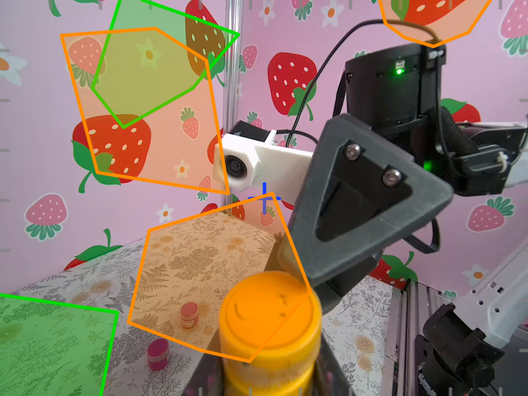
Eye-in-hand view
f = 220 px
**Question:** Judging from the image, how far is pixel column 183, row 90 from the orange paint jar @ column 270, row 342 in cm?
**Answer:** Going straight from pixel column 183, row 90 to the orange paint jar @ column 270, row 342 covers 75.0 cm.

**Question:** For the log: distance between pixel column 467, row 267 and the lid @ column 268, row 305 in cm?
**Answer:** The vector from pixel column 467, row 267 to the lid @ column 268, row 305 has a length of 71.1 cm.

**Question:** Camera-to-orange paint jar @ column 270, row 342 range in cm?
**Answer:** The camera sees the orange paint jar @ column 270, row 342 at a depth of 6.0 cm.

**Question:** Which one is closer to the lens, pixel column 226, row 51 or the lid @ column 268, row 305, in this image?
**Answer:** In the depth comparison of pixel column 226, row 51 and the lid @ column 268, row 305, the closer one is the lid @ column 268, row 305.

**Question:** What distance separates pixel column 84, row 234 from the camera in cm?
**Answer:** By my estimate, pixel column 84, row 234 is 58.1 cm from the camera.

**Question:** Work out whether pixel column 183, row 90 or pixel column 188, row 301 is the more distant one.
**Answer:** Between pixel column 183, row 90 and pixel column 188, row 301, the greater distance from the camera belongs to pixel column 183, row 90.

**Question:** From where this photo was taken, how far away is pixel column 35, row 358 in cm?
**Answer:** Pixel column 35, row 358 has a depth from the camera of 37.5 cm.

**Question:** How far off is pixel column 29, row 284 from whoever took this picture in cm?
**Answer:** From the viewpoint of this photo, pixel column 29, row 284 is 51.7 cm away.

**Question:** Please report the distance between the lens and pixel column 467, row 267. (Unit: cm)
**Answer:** Along the camera's viewing axis, pixel column 467, row 267 is 53.3 cm out.

